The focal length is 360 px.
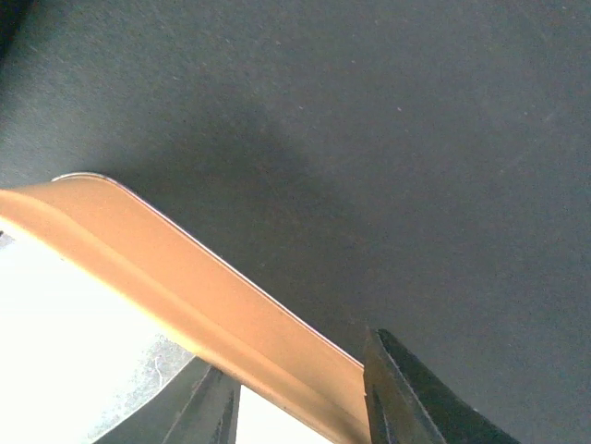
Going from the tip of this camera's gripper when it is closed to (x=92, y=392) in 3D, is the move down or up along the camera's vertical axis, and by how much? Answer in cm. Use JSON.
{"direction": "down", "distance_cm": 2.7}

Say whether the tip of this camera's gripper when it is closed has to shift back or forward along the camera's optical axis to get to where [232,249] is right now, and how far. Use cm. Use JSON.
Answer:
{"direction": "forward", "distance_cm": 2.9}

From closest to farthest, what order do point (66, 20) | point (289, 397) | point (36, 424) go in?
point (289, 397) < point (66, 20) < point (36, 424)

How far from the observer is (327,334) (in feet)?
0.450

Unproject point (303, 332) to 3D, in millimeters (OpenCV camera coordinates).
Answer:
(4, 38, 126)

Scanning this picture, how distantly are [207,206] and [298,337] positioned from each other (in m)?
0.053

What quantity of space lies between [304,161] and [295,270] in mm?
39

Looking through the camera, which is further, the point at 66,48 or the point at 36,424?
the point at 36,424

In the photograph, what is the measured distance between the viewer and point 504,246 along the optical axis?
14.1 cm

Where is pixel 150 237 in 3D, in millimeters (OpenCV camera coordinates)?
(-39, 4, 100)

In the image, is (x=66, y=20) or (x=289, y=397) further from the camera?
(x=66, y=20)

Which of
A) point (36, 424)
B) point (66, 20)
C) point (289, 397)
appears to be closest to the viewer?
point (289, 397)

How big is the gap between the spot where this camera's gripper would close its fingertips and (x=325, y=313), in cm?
4.1

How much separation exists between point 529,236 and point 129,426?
15.0 cm

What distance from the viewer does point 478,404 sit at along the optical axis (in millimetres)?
155

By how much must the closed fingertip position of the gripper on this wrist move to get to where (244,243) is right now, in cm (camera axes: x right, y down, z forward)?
(-1.9, -2.6, 2.9)

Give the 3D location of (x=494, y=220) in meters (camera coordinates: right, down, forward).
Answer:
(0.078, -0.001, 0.138)

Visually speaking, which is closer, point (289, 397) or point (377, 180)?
point (289, 397)

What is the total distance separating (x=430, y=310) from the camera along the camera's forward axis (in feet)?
0.465

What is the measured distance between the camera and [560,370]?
0.520 ft

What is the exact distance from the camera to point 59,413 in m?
0.126

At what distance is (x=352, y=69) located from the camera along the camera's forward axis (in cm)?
11.8

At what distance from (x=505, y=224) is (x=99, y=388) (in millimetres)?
162

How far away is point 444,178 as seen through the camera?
13.1 cm

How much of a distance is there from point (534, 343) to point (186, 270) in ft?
0.488

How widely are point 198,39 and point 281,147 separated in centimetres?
4.1

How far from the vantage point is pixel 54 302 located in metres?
0.118
